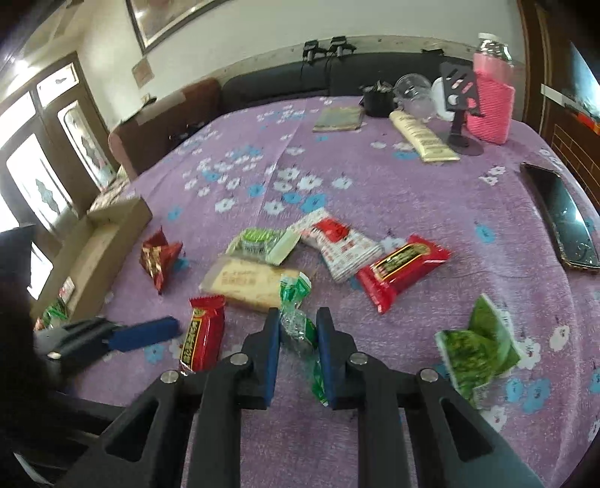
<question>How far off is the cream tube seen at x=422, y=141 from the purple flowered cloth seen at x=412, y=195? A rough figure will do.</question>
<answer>approx. 109 millimetres</answer>
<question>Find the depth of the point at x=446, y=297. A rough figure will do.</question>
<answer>approx. 130 millimetres</answer>
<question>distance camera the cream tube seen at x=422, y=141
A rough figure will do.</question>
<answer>approx. 238 millimetres</answer>
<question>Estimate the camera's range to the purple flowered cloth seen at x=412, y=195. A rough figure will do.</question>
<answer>approx. 197 millimetres</answer>
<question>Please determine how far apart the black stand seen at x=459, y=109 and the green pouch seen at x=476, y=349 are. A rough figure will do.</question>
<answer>approx. 310 millimetres</answer>
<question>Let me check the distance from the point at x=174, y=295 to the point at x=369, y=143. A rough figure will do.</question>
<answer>approx. 300 millimetres</answer>
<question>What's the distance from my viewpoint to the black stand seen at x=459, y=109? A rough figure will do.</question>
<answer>approx. 211 millimetres</answer>
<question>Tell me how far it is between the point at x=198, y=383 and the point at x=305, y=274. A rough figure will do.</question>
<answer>approx. 115 millimetres</answer>
